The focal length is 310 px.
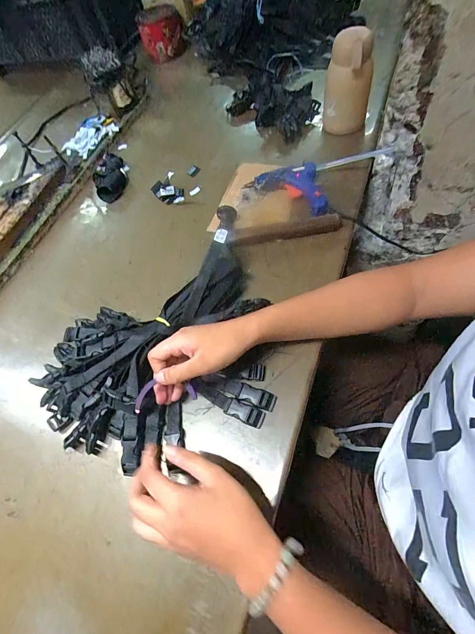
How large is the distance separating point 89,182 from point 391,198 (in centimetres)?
58.7

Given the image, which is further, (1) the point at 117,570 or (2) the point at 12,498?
(2) the point at 12,498

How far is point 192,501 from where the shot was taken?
26.3 centimetres

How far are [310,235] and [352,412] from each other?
11.77 inches

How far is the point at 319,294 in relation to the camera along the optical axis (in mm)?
368

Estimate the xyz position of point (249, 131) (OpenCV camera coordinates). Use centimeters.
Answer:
(2.6, -38.6, 63.9)

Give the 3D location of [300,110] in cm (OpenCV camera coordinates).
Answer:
(12.1, -39.6, 58.8)

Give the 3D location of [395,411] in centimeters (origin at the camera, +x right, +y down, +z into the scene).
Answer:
(24.5, 14.7, 47.6)

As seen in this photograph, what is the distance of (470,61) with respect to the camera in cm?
31.6

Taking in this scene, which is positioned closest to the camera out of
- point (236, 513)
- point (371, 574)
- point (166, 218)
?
point (236, 513)

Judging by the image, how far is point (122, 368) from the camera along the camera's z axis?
386 mm

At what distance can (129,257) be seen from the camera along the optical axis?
52.7cm

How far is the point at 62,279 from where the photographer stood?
518 mm

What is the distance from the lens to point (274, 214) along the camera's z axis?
0.511m

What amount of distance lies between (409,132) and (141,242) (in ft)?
1.420

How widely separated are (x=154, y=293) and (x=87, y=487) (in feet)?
0.890

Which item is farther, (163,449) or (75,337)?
(75,337)

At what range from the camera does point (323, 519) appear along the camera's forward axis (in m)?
0.444

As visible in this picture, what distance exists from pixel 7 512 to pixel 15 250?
16.33 inches

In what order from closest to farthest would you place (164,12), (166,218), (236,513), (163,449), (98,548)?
(236,513) < (163,449) < (98,548) < (166,218) < (164,12)

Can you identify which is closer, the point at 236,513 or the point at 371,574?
the point at 236,513

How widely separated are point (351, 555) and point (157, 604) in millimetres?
252

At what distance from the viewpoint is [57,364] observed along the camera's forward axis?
0.434m
